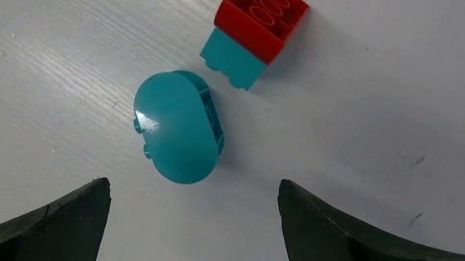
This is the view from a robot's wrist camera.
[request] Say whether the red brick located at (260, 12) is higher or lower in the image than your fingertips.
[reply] higher
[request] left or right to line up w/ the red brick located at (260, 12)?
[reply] right
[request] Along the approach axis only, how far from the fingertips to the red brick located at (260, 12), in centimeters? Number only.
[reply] 6.1
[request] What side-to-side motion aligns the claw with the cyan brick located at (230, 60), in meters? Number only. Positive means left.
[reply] -0.018
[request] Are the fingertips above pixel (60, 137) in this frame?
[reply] no
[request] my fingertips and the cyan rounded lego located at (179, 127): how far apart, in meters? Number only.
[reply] 0.040
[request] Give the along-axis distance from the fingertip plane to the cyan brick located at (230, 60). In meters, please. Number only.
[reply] 0.056
